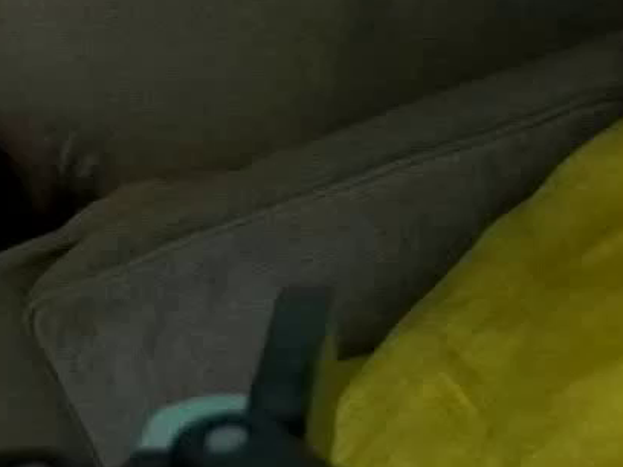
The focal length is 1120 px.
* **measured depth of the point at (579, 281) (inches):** 26.1
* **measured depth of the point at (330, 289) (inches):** 33.8
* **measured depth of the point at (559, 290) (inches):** 26.4
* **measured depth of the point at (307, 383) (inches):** 5.2
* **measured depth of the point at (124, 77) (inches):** 53.5
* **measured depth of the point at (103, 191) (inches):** 55.2
